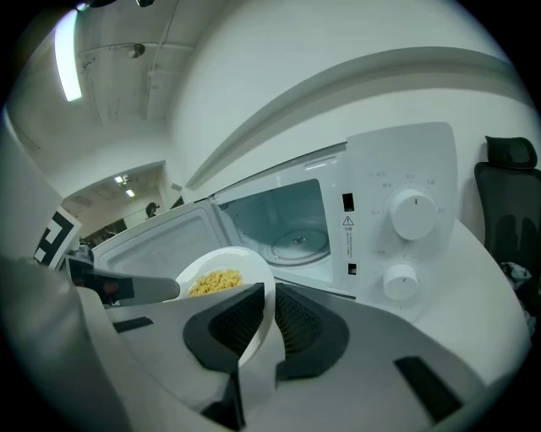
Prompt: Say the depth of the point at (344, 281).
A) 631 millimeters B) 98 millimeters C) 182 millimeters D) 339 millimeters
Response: C

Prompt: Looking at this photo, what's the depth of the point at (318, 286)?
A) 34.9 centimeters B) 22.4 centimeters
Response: B

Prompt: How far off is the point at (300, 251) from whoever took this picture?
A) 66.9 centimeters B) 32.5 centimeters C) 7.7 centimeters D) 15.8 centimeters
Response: B

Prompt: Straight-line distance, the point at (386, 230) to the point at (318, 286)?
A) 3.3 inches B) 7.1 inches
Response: B

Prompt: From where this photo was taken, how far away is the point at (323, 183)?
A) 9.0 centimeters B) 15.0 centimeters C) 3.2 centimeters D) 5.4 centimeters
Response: B

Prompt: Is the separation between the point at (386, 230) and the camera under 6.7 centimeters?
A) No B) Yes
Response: A

